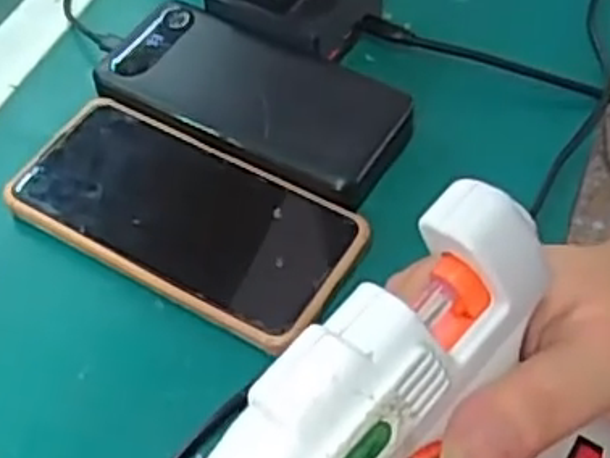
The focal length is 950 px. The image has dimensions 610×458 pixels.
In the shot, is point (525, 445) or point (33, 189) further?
point (33, 189)

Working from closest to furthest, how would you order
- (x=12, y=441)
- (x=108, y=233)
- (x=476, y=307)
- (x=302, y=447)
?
(x=302, y=447) → (x=476, y=307) → (x=12, y=441) → (x=108, y=233)

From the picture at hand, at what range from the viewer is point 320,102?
18.28 inches

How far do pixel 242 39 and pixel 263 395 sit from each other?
31.8cm

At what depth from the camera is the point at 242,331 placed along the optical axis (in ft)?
1.346

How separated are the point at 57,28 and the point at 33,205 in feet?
0.479

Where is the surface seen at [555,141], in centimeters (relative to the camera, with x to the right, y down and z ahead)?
(13.6, -4.8, 50.9)

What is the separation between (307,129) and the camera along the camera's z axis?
45.6 cm

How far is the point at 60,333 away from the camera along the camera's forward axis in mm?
421

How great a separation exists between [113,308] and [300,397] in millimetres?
240

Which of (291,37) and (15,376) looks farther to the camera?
(291,37)

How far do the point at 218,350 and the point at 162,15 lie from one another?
0.197 metres

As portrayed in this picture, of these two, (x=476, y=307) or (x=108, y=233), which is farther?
(x=108, y=233)

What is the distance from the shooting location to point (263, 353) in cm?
40.6

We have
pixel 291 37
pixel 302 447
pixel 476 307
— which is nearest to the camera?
pixel 302 447

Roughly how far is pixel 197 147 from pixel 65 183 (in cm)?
6.5

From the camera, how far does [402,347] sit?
21.1cm

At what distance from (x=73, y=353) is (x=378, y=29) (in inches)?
9.38

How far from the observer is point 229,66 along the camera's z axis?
0.486 metres

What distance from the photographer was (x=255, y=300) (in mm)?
412

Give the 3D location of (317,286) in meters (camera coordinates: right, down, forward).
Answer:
(0.005, 0.025, 0.417)

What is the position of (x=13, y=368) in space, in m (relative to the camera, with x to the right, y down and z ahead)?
(-0.125, 0.060, 0.410)

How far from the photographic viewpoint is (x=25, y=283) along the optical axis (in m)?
0.437
